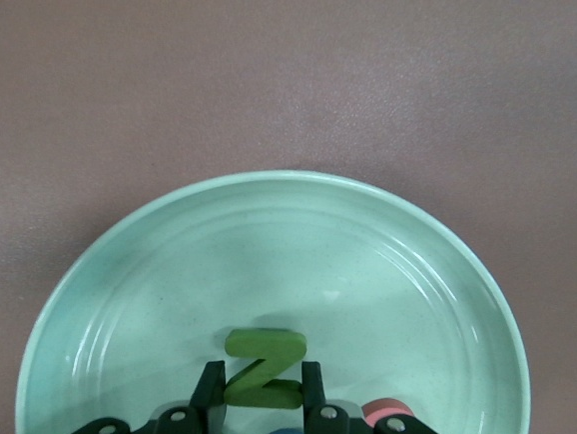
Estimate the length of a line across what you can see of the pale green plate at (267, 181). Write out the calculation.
Physical span ≈ 17.2 cm
Opposite edges: (42, 311), (517, 329)
Span in pixels = √((517 - 42)² + (329 - 311)²) = 475 px
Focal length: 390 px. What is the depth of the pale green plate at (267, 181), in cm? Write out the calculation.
Distance from the camera = focal length × physical span / span in pixels = 390 × 17.2 / 475 = 14.1 cm
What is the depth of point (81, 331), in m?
0.150
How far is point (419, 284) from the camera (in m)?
0.160
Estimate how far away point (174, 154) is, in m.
0.156
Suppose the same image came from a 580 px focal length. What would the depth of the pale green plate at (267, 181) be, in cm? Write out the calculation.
Distance from the camera = focal length × physical span / span in pixels = 580 × 17.2 / 475 = 21.0 cm
